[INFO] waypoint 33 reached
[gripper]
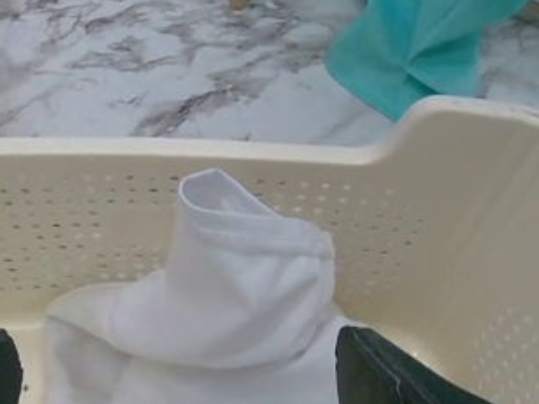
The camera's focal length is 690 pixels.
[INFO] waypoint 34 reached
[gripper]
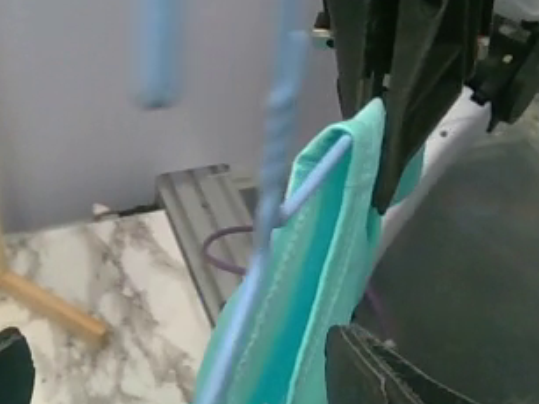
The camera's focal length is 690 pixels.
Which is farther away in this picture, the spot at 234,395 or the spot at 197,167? The spot at 197,167
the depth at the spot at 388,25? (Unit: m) 0.280 m
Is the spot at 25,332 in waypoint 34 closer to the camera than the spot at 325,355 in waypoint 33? No
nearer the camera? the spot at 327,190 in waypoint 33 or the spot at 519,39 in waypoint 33 The spot at 327,190 in waypoint 33
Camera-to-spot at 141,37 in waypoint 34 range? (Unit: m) 0.689 m
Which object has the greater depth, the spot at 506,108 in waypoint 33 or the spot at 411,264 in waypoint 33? The spot at 411,264 in waypoint 33
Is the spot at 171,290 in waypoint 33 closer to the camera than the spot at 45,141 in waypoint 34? Yes
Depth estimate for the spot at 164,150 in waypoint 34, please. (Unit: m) 0.794 m
